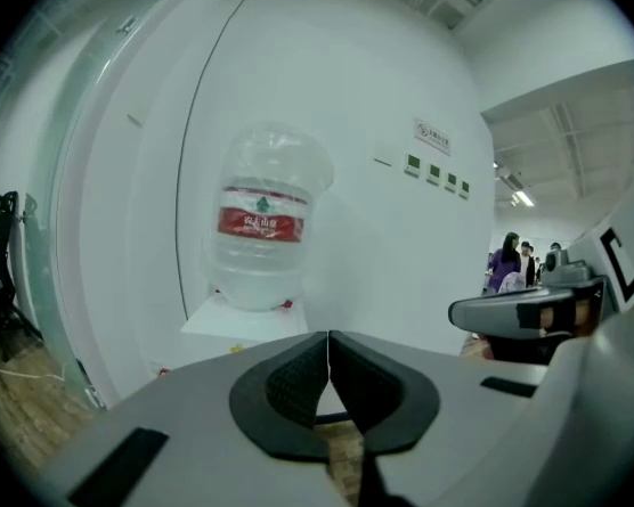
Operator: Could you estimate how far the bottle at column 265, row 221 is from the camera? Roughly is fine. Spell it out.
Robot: Thirteen inches.
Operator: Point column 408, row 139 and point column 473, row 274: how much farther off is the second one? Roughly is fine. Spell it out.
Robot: Seven inches.
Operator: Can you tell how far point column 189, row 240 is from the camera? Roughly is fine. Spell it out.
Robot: Twenty inches.
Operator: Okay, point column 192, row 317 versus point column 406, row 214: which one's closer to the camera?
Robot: Point column 192, row 317.
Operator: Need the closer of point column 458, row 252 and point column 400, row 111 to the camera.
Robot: Point column 400, row 111.
